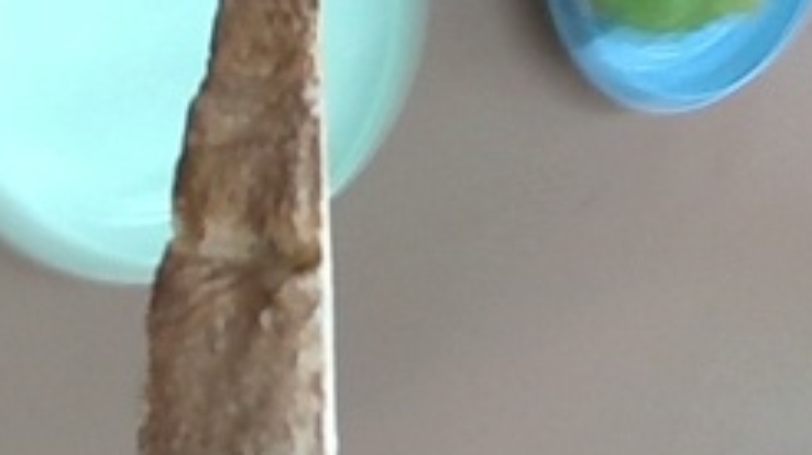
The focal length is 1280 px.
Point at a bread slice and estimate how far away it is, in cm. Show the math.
Pixel: (239, 430)
Opposite edges: (140, 453), (335, 453)
Span in the image = 335 − 140 = 195 px
Real span ≈ 2.0 cm
Distance from the camera = focal length × real span ÷ span in the image = 1280 × 2.0 ÷ 195 = 13.1 cm
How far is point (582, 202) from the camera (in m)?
0.660
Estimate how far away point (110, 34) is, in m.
0.486
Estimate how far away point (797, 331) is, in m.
0.796
